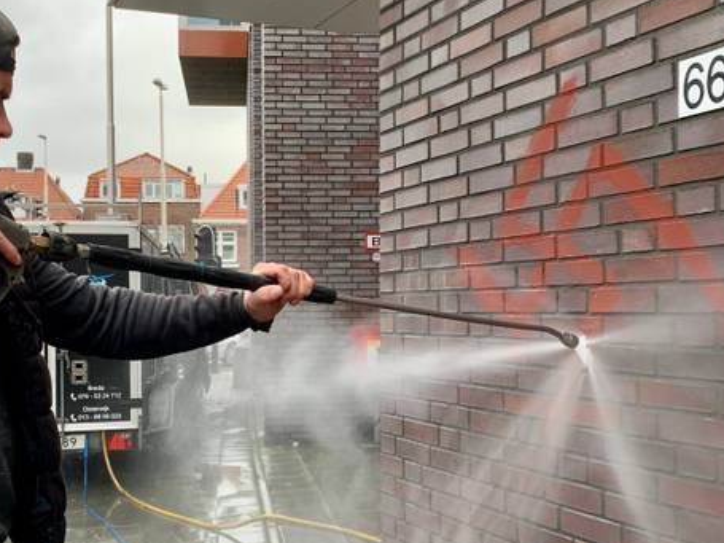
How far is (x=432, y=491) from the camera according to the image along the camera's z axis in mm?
3501

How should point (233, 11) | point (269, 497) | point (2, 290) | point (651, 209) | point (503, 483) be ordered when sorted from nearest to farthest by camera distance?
point (2, 290) < point (651, 209) < point (503, 483) < point (233, 11) < point (269, 497)

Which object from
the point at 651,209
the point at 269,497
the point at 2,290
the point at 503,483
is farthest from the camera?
the point at 269,497

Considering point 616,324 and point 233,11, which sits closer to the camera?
point 616,324

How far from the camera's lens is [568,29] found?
2.78 meters

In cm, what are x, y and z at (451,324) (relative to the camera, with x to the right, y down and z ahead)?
(33, 20, 343)

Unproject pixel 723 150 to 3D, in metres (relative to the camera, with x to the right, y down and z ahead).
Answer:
(0.85, -0.29, 2.24)

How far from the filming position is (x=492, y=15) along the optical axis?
3151 mm

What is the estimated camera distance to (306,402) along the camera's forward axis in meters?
10.6

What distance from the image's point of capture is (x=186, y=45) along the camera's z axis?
46.1 ft

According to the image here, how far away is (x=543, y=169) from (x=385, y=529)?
176 cm

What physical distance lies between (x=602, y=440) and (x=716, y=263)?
25.7 inches

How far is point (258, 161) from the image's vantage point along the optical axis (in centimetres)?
1272

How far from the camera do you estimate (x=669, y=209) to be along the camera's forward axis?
2.41 meters

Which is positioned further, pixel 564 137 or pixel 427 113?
pixel 427 113

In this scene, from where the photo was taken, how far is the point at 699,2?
2320 millimetres

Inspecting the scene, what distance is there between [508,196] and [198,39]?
1200 cm

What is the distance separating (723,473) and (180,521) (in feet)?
20.1

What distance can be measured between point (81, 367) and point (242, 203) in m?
43.9

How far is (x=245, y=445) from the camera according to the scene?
451 inches

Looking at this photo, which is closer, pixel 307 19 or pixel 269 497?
pixel 307 19

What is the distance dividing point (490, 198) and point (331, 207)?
723cm

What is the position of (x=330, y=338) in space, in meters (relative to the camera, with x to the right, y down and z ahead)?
(-0.36, 0.75, 10.18)
